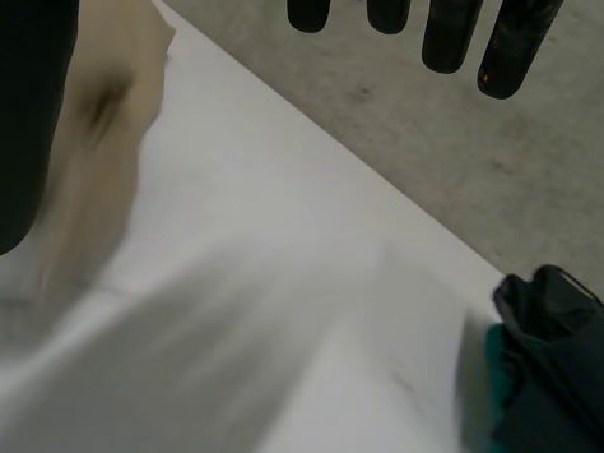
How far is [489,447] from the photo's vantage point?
0.350 metres

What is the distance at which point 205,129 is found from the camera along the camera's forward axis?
18.51 inches

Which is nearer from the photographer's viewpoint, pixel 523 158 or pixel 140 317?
pixel 140 317

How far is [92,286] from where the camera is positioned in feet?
0.831

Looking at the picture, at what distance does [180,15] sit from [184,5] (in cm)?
1.6

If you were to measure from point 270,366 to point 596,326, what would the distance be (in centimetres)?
17.5

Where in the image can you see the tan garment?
[111,116]

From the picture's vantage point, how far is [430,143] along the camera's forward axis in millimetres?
675

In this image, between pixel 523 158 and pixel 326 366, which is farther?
pixel 523 158

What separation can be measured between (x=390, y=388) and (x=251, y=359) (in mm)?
107

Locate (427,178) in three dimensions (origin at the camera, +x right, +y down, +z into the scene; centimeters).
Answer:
(17.2, -6.7, 69.0)

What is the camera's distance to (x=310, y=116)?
0.718 m

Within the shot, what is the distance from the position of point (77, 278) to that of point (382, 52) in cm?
52.9

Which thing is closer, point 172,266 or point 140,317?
point 140,317

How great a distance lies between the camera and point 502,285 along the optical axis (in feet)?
1.440

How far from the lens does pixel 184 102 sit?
0.487 m

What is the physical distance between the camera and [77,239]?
271 millimetres

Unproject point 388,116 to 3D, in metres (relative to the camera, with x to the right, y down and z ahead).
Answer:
(0.117, -0.150, 0.683)
